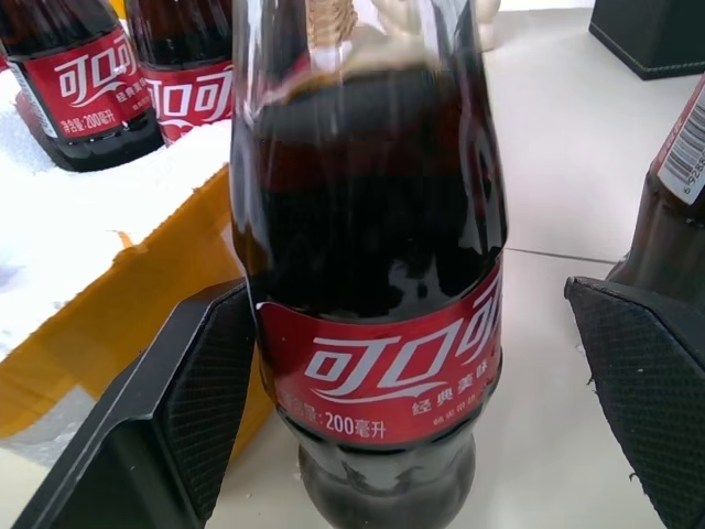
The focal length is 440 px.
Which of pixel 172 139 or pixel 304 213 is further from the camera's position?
pixel 172 139

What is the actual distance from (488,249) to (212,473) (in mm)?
58

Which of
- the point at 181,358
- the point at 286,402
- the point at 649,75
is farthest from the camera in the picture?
the point at 649,75

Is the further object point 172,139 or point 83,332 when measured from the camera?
point 172,139

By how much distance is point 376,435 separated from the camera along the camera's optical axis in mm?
82

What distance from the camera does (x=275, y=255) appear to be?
6.9 cm

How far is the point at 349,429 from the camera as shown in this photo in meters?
0.08

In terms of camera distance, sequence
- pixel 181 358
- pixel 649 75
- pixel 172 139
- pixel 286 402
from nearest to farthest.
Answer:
pixel 181 358
pixel 286 402
pixel 172 139
pixel 649 75

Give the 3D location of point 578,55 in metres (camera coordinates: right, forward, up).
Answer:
(0.213, 0.396, 0.191)

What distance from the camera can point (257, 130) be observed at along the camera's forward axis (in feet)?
0.22

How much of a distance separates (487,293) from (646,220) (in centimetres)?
10.5

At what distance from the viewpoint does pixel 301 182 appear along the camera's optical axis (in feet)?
0.21

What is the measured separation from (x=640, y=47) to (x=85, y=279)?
0.42 metres

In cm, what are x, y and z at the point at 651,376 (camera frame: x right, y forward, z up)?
(5.1, 7.2, -1.9)

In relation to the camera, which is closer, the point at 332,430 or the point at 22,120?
the point at 332,430

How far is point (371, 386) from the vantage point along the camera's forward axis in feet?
0.25

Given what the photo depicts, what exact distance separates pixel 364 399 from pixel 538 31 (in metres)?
0.49

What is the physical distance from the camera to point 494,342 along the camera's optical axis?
0.288 feet

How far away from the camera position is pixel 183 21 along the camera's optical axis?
0.424 ft

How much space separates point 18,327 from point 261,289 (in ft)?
0.16

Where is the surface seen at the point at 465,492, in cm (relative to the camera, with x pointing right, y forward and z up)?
(3.7, 13.3, -7.1)

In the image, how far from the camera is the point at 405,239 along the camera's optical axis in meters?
0.06

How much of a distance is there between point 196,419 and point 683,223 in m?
0.14
